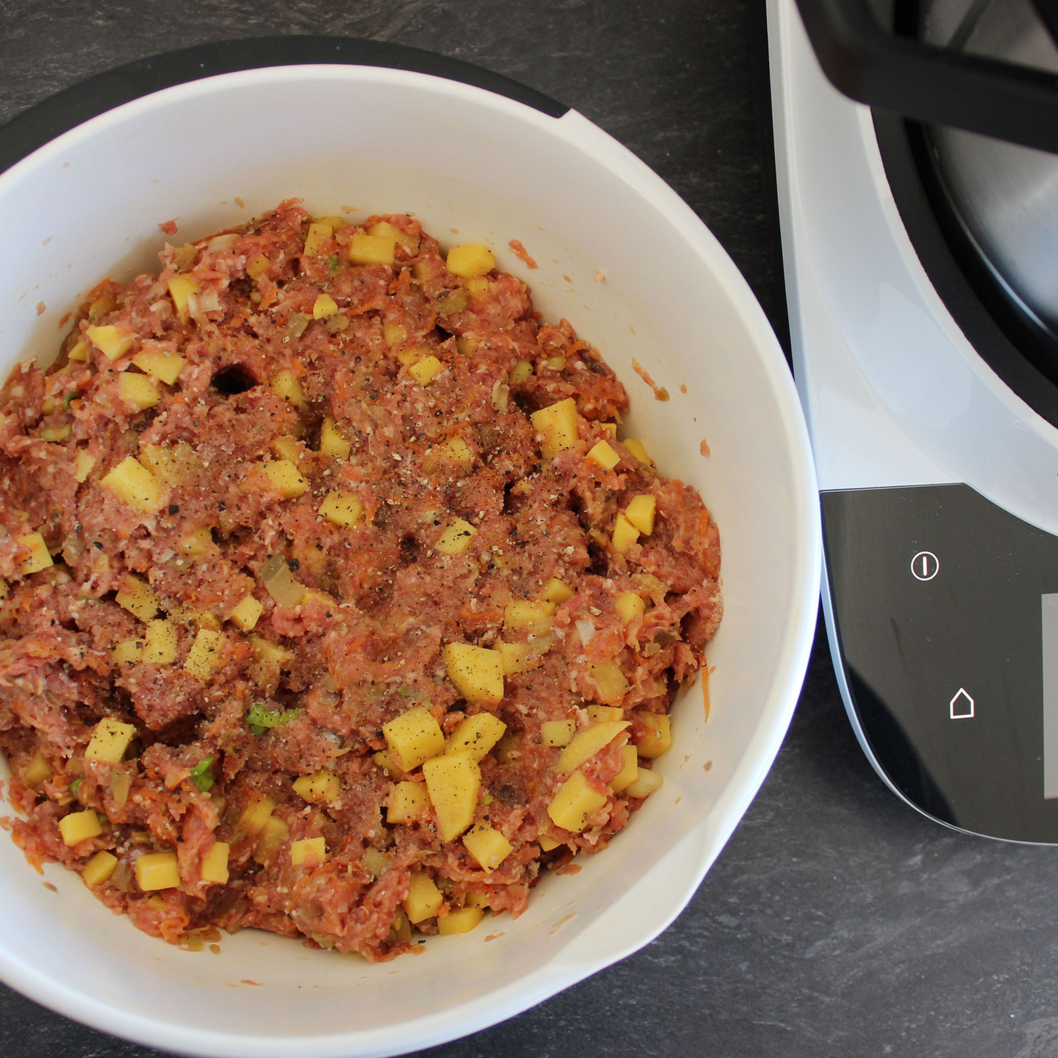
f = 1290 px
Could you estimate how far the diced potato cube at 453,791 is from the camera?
366 mm

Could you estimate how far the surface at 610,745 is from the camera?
366 mm

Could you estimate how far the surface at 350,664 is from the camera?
374 mm

